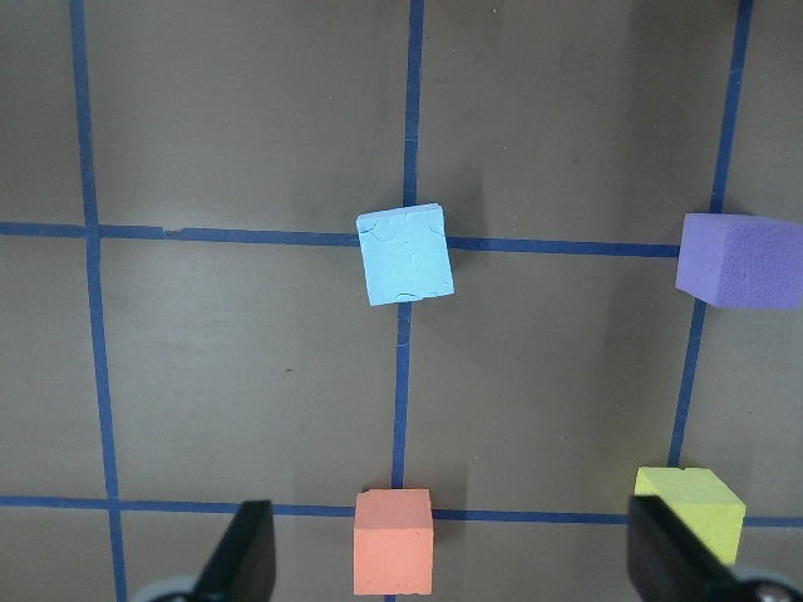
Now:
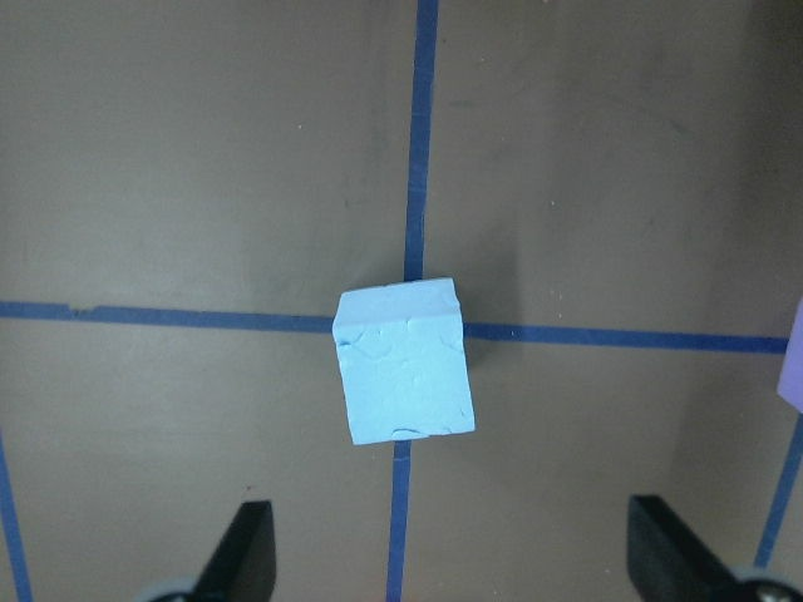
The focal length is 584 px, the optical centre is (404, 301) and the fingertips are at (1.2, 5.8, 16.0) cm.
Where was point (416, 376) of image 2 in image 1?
[413, 254]
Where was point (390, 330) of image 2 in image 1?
[395, 221]
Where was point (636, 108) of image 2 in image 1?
[559, 82]
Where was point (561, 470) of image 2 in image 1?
[522, 352]
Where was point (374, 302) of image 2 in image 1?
[383, 213]
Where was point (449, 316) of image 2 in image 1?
[435, 210]
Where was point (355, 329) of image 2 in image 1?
[371, 220]
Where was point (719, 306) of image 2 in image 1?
[628, 222]
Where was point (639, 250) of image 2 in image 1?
[567, 181]
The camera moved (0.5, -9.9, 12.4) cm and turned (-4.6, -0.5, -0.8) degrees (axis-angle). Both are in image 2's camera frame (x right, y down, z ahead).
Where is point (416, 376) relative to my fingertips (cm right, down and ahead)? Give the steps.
Same point in image 1: (413, 254)
Lens distortion: small
Without the rotation = (413, 254) rotated by (4.6, 0.5, 0.8) degrees = (419, 207)
Parallax in y = 207 - 376 = -169 px
Pixels from centre = 207 - 301 = -94 px
Depth = (focal length * move down - pixels from centre * move ahead) / parallax = (584 * (-9.9) - (-94) * 12.4) / (-169) = (-5781.6 - (-1165.6)) / (-169) = -4616 / (-169) = 27.3 cm
Right of the camera = (x - centre x) * depth / focal length = (416 - 404) * 27.3 / 584 = 0.6 cm
Down from the camera = (y - centre y) * depth / focal length = (376 - 301) * 27.3 / 584 = 3.5 cm
From the fingertips = (right, down, depth) - fingertips = (0.6, 3.5, 27.3) - (1.2, 5.8, 16.0) = (-0.6, -2.3, 11.3) cm
If I closed now, would that point be between the fingertips? no
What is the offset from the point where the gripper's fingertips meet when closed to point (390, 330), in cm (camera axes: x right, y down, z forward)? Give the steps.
Same point in image 1: (395, 221)
Lens distortion: small
Without the rotation = (395, 221) rotated by (4.6, 0.5, 0.8) degrees = (401, 173)
Parallax in y = 173 - 330 = -157 px
Pixels from centre = 173 - 301 = -128 px
Depth = (focal length * move down - pixels from centre * move ahead) / parallax = (584 * (-9.9) - (-128) * 12.4) / (-157) = (-5781.6 - (-1587.2)) / (-157) = -4194.4 / (-157) = 26.7 cm
Right of the camera = (x - centre x) * depth / focal length = (390 - 404) * 26.7 / 584 = -0.6 cm
Down from the camera = (y - centre y) * depth / focal length = (330 - 301) * 26.7 / 584 = 1.3 cm
From the fingertips = (right, down, depth) - fingertips = (-0.6, 1.3, 26.7) - (1.2, 5.8, 16.0) = (-1.8, -4.5, 10.7) cm
If I closed now, would that point be between the fingertips? no
